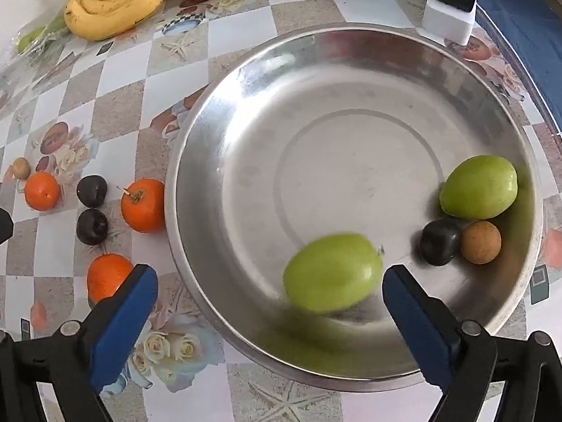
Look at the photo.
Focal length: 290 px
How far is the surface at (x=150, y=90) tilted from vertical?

90°

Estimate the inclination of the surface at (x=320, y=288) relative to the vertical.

71°

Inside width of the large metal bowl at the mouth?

218 millimeters

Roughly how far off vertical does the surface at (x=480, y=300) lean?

29°

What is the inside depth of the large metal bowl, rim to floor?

32 millimeters

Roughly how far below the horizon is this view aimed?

72°

